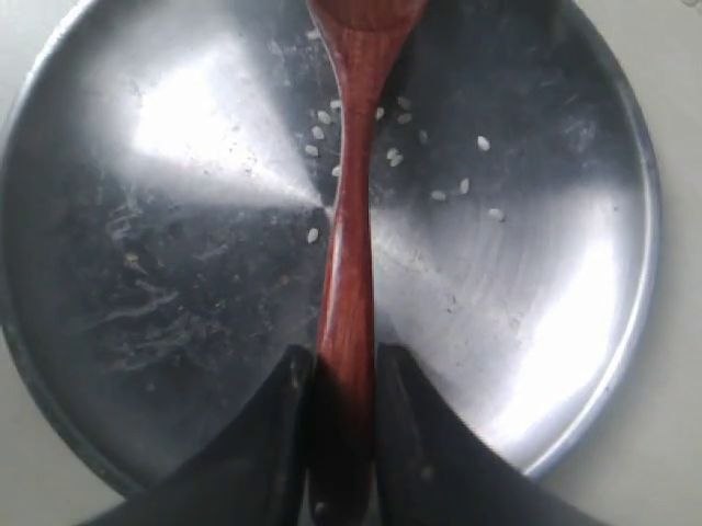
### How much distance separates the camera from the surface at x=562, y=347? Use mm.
165 millimetres.

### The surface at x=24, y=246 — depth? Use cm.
17.0 centimetres.

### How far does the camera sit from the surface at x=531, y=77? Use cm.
17.8 centimetres.

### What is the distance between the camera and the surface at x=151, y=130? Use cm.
18.1 centimetres.

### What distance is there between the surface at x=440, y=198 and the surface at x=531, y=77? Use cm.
5.0 centimetres.

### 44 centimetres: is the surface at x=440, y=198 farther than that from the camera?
No.

